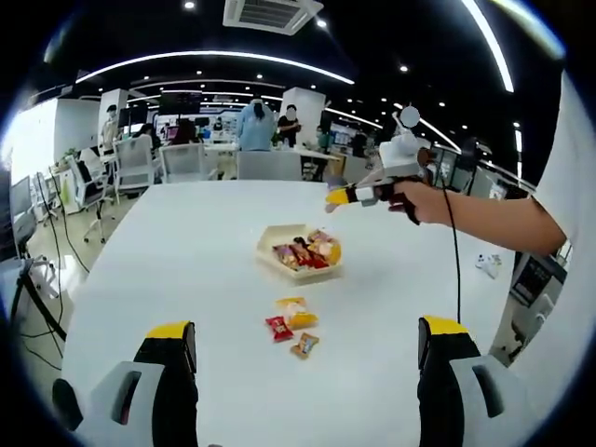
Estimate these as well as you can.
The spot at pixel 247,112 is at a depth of one hundred ninety-one centimetres.
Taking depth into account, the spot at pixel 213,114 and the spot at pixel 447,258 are seven hundred forty centimetres apart.
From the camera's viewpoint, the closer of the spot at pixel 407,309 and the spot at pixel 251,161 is the spot at pixel 407,309.
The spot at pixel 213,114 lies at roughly five hundred fifty-one centimetres from the camera.
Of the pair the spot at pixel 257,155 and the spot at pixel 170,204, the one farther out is the spot at pixel 257,155.
